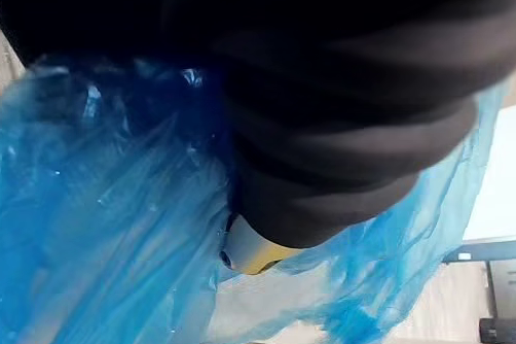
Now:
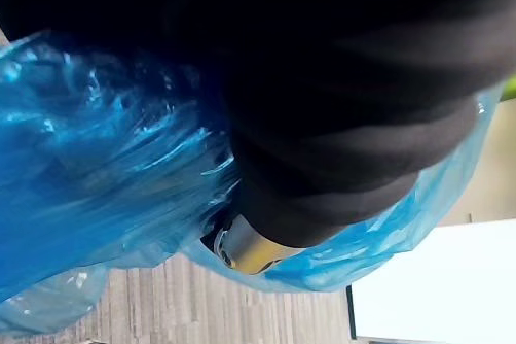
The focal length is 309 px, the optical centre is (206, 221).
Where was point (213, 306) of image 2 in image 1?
hidden
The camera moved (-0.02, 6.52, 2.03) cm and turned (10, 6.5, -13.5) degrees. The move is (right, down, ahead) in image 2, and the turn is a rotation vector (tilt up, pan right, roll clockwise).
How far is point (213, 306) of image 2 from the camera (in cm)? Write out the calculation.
Same point in image 1: hidden, so can't triangulate
Depth by eye ≈ 98.9 cm
